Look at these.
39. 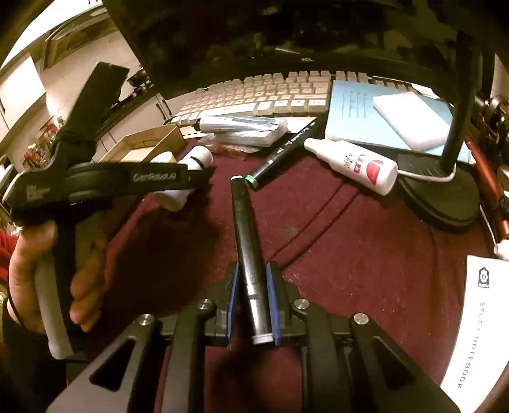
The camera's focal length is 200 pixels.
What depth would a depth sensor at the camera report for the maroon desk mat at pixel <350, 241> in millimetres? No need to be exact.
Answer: Approximately 126 millimeters.
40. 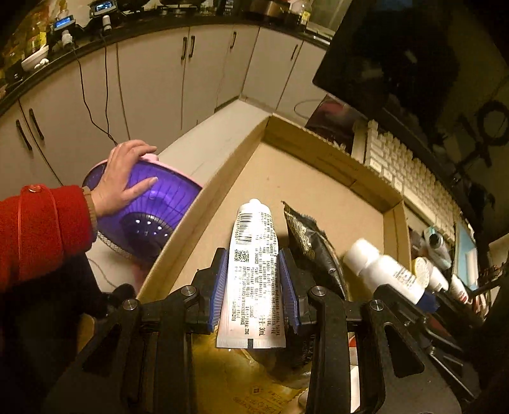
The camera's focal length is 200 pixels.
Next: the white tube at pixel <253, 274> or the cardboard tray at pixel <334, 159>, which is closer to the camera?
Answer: The white tube is nearer the lens.
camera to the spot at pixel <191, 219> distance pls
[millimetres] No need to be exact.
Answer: The spot at pixel <191, 219> sits about 120 millimeters away.
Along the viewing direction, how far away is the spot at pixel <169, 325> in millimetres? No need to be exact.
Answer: The depth is 60 millimeters.
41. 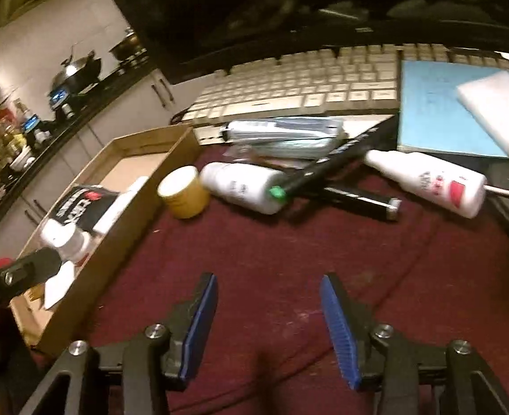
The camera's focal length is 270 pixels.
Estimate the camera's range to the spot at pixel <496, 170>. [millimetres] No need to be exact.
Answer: 136 millimeters.
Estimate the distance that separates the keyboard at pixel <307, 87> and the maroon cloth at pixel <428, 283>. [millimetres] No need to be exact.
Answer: About 239 millimeters apart.
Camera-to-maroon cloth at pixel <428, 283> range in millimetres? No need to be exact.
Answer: Maybe 130 millimeters.
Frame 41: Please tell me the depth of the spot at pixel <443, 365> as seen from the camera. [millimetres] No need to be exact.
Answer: It's 58 millimeters away.
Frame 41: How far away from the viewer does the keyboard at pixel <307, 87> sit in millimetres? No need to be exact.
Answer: 283 millimeters, roughly.
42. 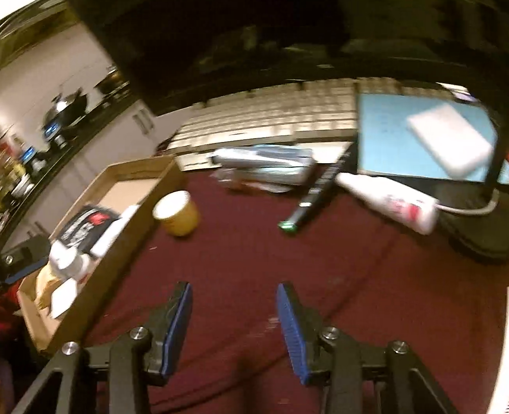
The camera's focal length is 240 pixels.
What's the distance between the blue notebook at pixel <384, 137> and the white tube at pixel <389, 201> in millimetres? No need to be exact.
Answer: My estimate is 80 millimeters.
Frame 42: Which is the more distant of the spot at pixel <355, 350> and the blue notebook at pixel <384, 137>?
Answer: That's the blue notebook at pixel <384, 137>.
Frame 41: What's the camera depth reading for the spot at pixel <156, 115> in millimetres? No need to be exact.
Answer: It's 1161 millimeters away.
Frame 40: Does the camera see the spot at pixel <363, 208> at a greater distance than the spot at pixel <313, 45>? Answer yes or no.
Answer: No.
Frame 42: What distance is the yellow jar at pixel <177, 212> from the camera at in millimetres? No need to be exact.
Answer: Maybe 233 millimeters.
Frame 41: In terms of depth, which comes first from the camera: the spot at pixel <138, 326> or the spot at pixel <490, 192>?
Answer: The spot at pixel <490, 192> is in front.
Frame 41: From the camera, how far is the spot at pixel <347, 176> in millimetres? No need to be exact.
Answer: About 214 millimeters from the camera.
